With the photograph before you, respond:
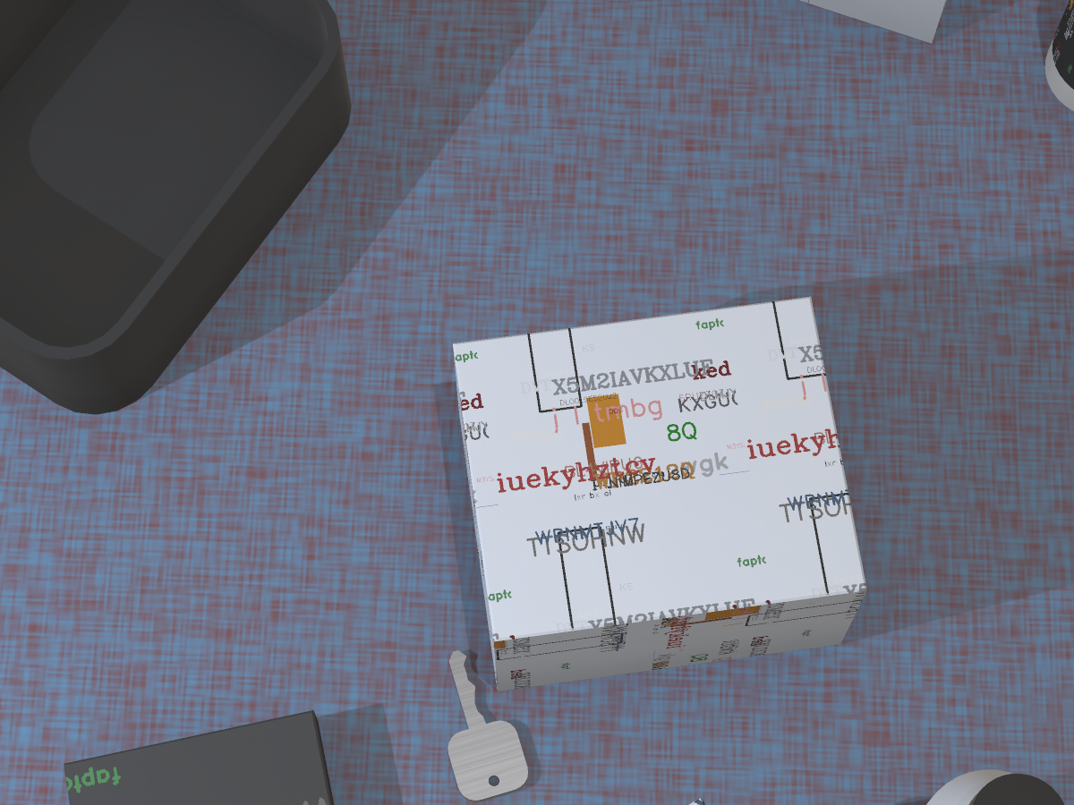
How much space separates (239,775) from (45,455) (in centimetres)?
15.1

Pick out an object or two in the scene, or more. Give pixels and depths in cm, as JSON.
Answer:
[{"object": "key", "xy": [483, 747], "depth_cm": 88.2}]

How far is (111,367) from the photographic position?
35.05 inches

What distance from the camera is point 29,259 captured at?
3.105ft

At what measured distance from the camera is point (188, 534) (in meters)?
0.913

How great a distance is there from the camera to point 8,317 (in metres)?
0.938

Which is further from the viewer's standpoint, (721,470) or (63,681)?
(63,681)

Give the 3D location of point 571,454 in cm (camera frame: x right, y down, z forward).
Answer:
(1.2, 1.8, 84.1)

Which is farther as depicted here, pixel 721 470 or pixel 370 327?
pixel 370 327

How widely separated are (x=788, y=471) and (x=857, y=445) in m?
0.093

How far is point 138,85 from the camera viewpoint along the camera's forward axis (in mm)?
972

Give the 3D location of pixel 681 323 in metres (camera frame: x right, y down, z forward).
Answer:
(0.051, -0.028, 0.857)

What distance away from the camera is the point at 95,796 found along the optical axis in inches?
33.84

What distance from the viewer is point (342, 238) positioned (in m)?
0.953

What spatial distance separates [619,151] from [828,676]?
0.226m

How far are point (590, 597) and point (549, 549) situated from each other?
0.022 m

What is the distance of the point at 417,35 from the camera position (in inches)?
38.68

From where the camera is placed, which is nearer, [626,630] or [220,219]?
[626,630]
